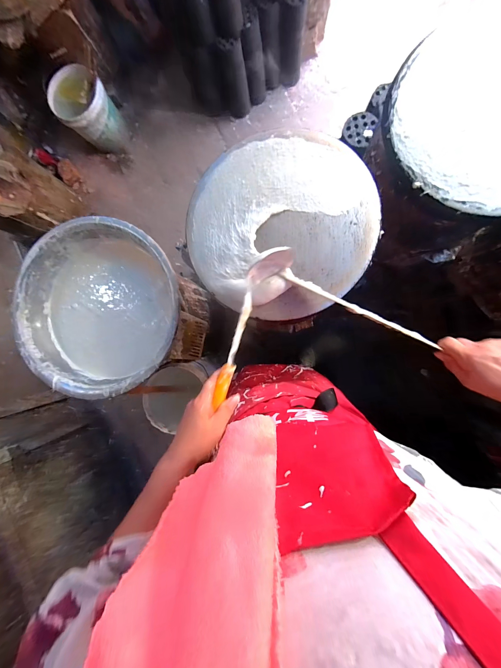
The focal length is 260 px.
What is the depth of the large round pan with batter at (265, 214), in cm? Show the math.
Opposite edges: (185, 226), (380, 226)
Actual size ≈ 38.3 cm
Apparent size = 380 − 185 = 195 px
Depth = focal length × actual size / apparent size = 260 × 38.3 / 195 = 51.1 cm
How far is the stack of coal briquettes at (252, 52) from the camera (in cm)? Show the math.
Opposite edges: (246, 0), (259, 105)
Actual size ≈ 47.7 cm
Apparent size = √((259 − 246)² + (105 − 0)²) = 106 px
Depth = focal length × actual size / apparent size = 260 × 47.7 / 106 = 117.0 cm
